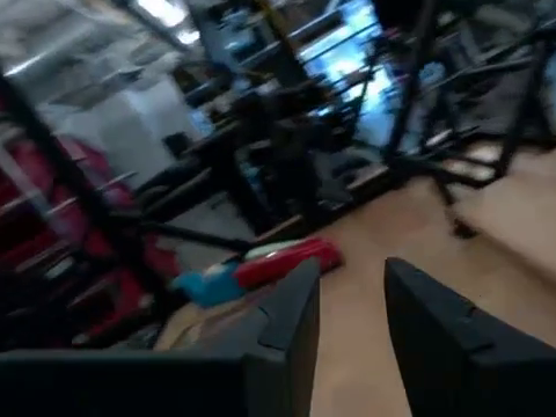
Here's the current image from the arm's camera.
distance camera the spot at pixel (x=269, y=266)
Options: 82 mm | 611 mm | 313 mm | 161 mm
611 mm
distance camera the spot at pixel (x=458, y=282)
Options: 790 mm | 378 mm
378 mm
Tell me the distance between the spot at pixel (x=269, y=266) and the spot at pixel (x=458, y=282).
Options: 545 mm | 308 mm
308 mm
